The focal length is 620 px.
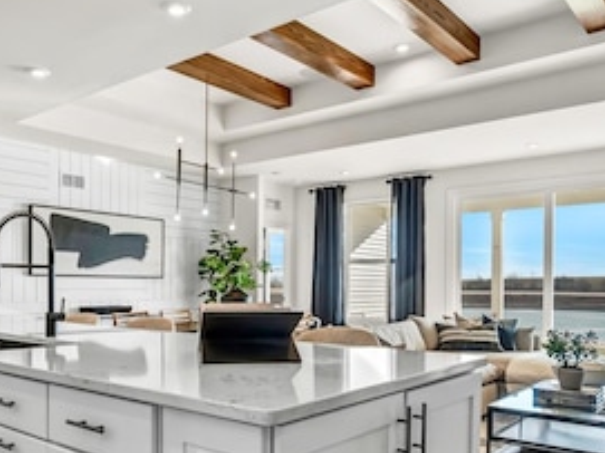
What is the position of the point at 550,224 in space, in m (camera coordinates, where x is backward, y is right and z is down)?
(-7.66, 2.81, 0.03)

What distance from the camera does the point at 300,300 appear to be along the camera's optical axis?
9421 millimetres

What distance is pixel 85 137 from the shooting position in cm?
662

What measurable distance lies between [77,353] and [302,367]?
2.63ft

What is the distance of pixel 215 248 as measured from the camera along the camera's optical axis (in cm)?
849

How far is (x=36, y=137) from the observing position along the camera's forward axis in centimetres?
622

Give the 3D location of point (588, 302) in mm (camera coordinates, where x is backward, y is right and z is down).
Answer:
(-7330, 3147, 898)

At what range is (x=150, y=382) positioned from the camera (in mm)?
1398

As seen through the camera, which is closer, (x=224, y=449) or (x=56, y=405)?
(x=224, y=449)

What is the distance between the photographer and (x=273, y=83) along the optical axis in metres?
6.49

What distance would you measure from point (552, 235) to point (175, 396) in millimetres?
7108

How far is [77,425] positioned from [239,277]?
654 centimetres

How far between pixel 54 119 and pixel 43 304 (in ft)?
6.25

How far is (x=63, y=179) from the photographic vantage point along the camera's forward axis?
651 cm

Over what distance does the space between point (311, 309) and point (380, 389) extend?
25.3 ft

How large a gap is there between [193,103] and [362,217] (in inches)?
127

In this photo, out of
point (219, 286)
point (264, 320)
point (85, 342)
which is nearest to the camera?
point (264, 320)

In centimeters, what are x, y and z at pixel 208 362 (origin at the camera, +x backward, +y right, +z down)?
(-179, -28, 41)

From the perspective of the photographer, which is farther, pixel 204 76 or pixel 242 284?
pixel 242 284

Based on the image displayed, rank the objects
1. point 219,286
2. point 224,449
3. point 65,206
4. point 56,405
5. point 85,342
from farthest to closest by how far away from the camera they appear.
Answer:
point 219,286 → point 65,206 → point 85,342 → point 56,405 → point 224,449

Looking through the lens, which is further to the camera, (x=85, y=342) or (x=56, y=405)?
(x=85, y=342)

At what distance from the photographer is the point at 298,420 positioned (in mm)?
1202

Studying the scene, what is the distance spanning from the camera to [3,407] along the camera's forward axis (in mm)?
1723
